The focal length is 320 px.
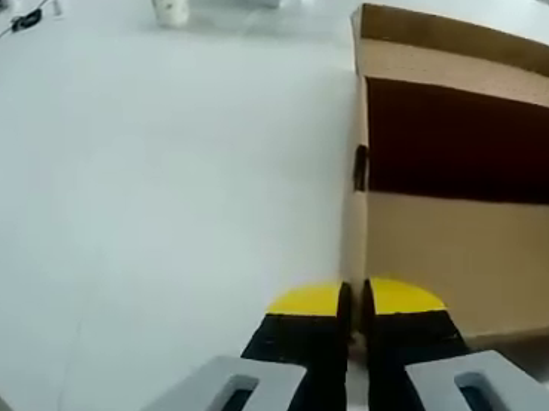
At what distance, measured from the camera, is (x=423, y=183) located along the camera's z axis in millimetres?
234

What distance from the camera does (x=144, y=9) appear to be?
0.47 metres

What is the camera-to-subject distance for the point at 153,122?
297mm

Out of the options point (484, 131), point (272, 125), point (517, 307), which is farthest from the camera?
point (272, 125)

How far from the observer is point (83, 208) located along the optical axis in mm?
245

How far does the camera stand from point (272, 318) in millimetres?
93

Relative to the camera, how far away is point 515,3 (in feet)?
1.78

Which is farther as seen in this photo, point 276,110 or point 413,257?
point 276,110

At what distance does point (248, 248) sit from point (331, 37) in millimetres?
314

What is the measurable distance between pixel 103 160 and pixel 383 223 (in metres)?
0.26

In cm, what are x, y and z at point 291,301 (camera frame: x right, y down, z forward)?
(0.4, 3.2, 10.1)

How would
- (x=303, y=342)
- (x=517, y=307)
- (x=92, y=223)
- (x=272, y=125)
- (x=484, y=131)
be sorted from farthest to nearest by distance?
(x=272, y=125), (x=92, y=223), (x=484, y=131), (x=517, y=307), (x=303, y=342)

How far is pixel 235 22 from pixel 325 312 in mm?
444

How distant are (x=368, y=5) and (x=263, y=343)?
30.2 centimetres

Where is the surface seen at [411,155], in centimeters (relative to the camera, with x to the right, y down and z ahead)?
(10.0, -3.6, 21.3)

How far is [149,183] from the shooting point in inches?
10.09

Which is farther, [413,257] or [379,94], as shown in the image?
[413,257]

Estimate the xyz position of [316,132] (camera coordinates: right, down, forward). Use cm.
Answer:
(3.8, -6.6, 27.9)

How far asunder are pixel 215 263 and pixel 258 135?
0.407ft

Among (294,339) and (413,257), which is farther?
(413,257)

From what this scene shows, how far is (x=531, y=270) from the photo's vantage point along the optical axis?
6.90 inches

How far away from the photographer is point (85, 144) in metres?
0.29

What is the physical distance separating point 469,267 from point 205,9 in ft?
1.71
